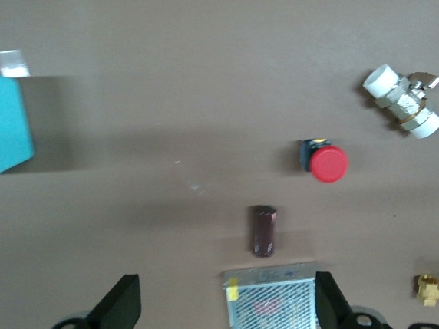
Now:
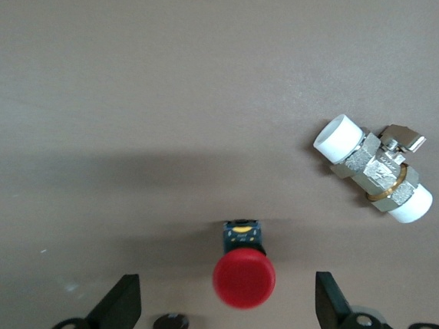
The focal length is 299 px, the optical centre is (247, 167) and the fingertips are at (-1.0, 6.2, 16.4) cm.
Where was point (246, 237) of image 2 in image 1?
[322, 145]
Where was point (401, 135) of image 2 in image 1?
[423, 78]
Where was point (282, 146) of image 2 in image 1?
[340, 88]
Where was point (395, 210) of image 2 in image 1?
[416, 129]
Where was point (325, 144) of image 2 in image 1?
[372, 85]
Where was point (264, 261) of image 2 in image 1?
[341, 152]
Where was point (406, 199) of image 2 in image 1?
[424, 121]
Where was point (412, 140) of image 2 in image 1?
[431, 80]
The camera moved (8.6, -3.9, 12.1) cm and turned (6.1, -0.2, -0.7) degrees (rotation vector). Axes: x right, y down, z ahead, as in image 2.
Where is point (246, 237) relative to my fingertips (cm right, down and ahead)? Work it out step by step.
Same point in image 1: (322, 145)
Lens distortion: small
Corrected for the turn = (322, 145) rotated by (-6.1, 0.2, 0.7) degrees = (323, 178)
Parallax in x = 323 - 246 = 77 px
Pixels from centre = 323 - 247 = 76 px
Depth = (focal length * move right - pixels from centre * move ahead) / parallax = (299 * 8.6 - 76 * 12.1) / 77 = (2571.4 - 919.6) / 77 = 1651.8 / 77 = 21.5 cm
Right of the camera = (x - centre x) * depth / focal length = (246 - 247) * 21.5 / 299 = -0.1 cm
Down from the camera = (y - centre y) * depth / focal length = (237 - 167) * 21.5 / 299 = 5.0 cm
From the fingertips = (right, down, depth) - fingertips = (-0.1, 5.0, 21.5) - (-1.0, 6.2, 16.4) = (0.9, -1.2, 5.1) cm
Between the fingers? no
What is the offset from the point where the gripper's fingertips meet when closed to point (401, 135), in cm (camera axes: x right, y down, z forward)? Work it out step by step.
Same point in image 1: (423, 78)
Lens distortion: small, but the parallax is too slight for a reliable depth
Depth by eye: about 21.9 cm
Right of the camera = (x - centre x) * depth / focal length = (401 - 247) * 21.9 / 299 = 11.3 cm
Down from the camera = (y - centre y) * depth / focal length = (135 - 167) * 21.9 / 299 = -2.3 cm
From the fingertips = (right, down, depth) - fingertips = (11.3, -2.3, 21.9) - (-1.0, 6.2, 16.4) = (12.3, -8.5, 5.5) cm
Between the fingers? no
